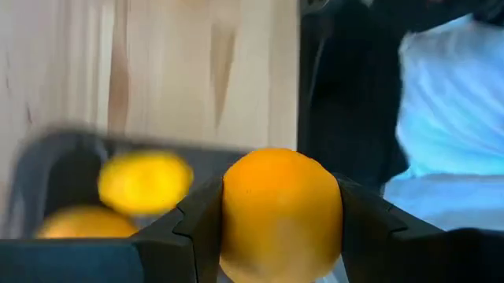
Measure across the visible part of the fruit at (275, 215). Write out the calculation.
Actual size ~ 4.0 cm
Endpoints: (223, 215), (342, 215)
Apparent size = 342 - 223 = 119 px
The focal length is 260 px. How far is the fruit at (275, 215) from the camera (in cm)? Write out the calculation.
Depth = focal length * actual size / apparent size = 260 * 4.0 / 119 = 8.7 cm
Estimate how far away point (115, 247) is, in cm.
3.4
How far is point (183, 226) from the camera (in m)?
0.06
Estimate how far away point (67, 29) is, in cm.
20.0
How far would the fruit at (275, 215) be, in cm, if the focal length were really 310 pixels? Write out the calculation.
Depth = focal length * actual size / apparent size = 310 * 4.0 / 119 = 10.4 cm
